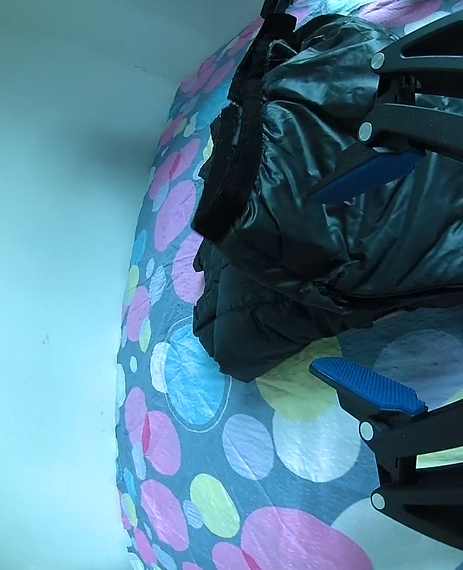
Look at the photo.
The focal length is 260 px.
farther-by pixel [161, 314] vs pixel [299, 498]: 270 millimetres
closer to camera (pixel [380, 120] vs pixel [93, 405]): pixel [380, 120]
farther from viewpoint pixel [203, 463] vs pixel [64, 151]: pixel [64, 151]
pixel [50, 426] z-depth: 451 millimetres
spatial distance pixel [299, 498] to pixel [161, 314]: 352 millimetres
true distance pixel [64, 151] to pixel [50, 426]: 738 millimetres
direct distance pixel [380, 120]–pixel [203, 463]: 369 millimetres
